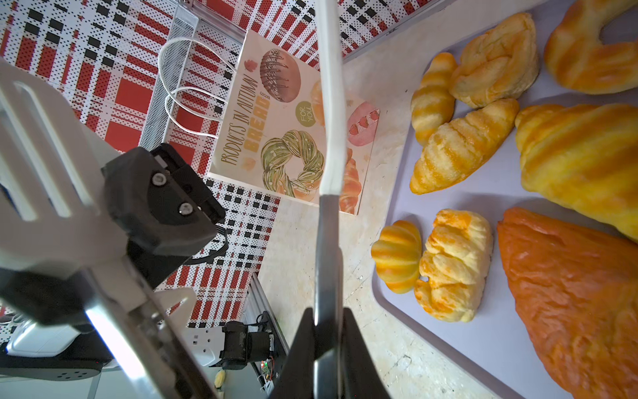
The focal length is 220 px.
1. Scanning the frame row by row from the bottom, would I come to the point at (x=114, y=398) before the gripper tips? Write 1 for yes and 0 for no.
1
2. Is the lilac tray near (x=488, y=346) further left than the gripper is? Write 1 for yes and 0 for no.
0
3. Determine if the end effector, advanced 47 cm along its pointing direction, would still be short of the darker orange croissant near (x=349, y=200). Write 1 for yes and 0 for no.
0
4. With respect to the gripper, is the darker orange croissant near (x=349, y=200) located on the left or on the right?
right
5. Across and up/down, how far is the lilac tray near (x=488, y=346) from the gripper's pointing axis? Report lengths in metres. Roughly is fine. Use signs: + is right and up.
0.17, -0.14
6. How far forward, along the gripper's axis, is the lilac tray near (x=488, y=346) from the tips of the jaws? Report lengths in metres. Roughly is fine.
0.07
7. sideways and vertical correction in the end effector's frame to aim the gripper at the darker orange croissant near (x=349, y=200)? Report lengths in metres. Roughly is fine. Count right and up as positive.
0.05, -0.11
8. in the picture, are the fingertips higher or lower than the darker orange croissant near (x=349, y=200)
lower
